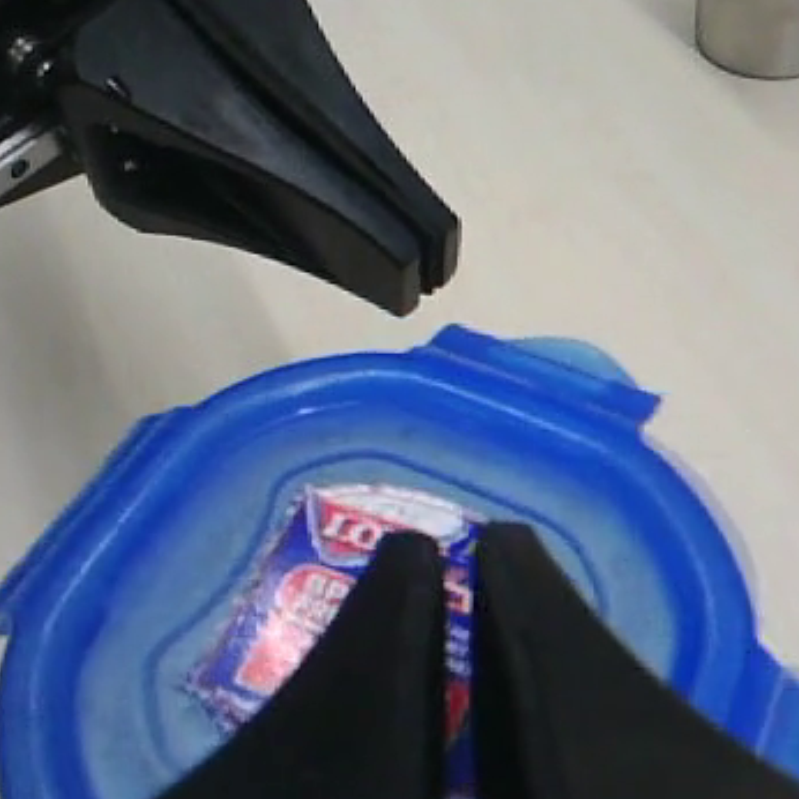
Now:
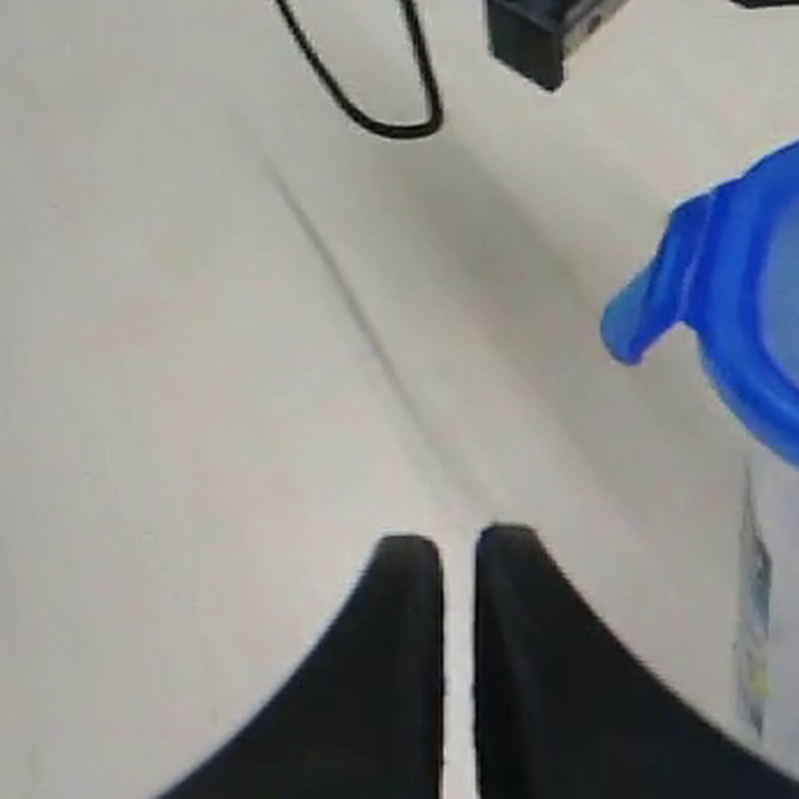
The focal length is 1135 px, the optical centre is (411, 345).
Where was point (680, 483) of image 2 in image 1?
hidden
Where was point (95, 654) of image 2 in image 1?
out of view
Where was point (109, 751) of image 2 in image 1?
out of view
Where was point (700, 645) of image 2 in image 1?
out of view
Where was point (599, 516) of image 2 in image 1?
hidden
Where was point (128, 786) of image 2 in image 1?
out of view
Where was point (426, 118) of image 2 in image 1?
hidden
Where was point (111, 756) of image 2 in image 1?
out of view
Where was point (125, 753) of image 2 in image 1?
out of view
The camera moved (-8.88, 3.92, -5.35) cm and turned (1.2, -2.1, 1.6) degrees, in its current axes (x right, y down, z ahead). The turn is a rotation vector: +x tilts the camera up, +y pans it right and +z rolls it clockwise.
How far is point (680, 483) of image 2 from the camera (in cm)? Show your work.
Match in image 1: hidden, so can't triangulate
Estimated depth ~ 38.5 cm
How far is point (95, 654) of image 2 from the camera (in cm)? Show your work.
Match in image 1: out of view, so can't triangulate
Estimated depth ~ 36.5 cm
